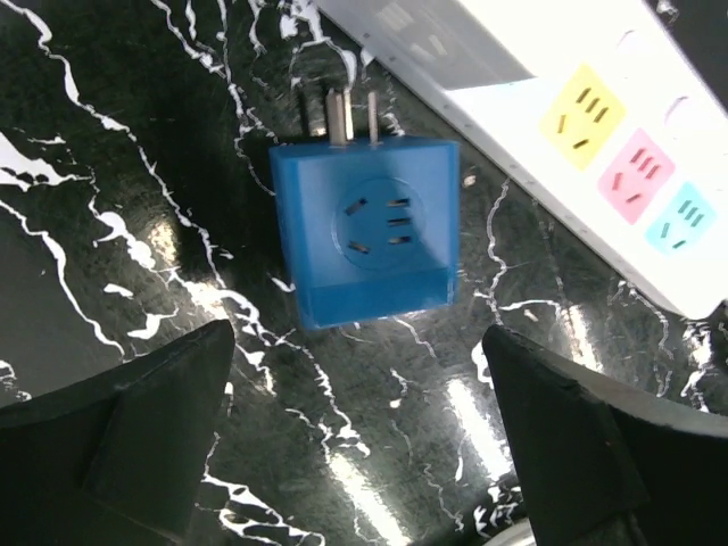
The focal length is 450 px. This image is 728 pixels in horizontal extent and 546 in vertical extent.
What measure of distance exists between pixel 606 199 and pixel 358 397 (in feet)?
0.512

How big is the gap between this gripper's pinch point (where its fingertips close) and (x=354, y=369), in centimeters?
8.8

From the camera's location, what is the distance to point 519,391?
0.399 ft

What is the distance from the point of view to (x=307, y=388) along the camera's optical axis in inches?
9.02

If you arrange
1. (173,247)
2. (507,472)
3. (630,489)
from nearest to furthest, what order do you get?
(630,489) < (173,247) < (507,472)

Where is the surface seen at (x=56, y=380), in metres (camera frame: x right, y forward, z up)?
(-0.138, 0.195, -0.046)

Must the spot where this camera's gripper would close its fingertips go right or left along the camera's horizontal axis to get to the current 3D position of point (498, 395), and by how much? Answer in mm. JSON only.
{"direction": "right", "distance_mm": 44}

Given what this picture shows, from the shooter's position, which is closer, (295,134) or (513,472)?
(295,134)

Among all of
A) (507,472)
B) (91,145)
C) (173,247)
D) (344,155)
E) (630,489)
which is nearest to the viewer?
(630,489)

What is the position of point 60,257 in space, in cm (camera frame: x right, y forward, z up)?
(-12.4, 17.9, 0.8)

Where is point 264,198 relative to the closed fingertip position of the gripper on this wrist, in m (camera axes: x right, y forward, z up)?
(-0.042, 0.043, 0.053)

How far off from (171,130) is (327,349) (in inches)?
4.78

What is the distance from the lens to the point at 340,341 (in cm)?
22.5

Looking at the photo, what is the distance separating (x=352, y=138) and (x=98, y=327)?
137 mm

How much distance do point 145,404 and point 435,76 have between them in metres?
0.137

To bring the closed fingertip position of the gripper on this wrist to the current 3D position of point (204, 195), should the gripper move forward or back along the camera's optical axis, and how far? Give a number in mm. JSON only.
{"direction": "forward", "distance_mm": 36}

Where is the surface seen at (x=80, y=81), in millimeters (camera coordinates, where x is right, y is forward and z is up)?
(-105, 161, 72)

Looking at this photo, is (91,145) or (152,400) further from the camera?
(91,145)

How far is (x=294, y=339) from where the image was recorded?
0.714 ft

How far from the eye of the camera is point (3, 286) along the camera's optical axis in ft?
0.581

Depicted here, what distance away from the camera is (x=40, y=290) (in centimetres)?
18.1

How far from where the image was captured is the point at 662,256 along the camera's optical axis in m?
0.220

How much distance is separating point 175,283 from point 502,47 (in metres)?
0.157

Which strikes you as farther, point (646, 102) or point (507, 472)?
point (507, 472)

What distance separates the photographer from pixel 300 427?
0.774 ft

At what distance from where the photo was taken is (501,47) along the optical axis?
4.26 inches

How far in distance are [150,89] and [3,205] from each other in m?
0.072
